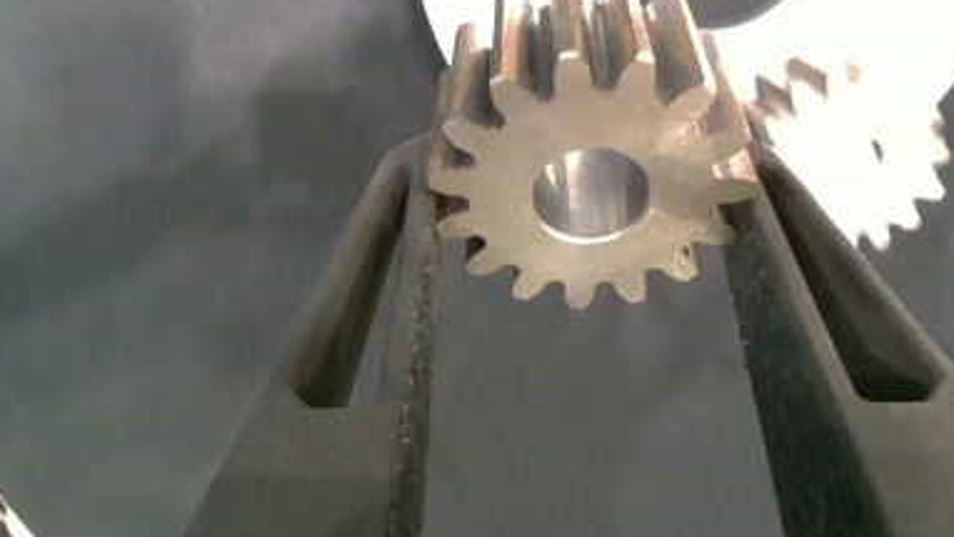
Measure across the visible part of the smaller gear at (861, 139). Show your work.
Actual size ≈ 4.0 cm
Edge pixels: (794, 61), (915, 201)
Size in the image = √((915 − 794)² + (201 − 61)²) = 185 px
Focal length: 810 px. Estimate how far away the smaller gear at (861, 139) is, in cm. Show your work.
Distance from the camera = focal length × actual size / size in the image = 810 × 4.0 / 185 = 17.5 cm
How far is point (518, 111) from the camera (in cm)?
9.7
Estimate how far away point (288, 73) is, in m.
0.20
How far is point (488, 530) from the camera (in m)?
0.25
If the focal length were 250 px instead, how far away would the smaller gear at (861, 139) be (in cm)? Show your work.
Distance from the camera = focal length × actual size / size in the image = 250 × 4.0 / 185 = 5.4 cm
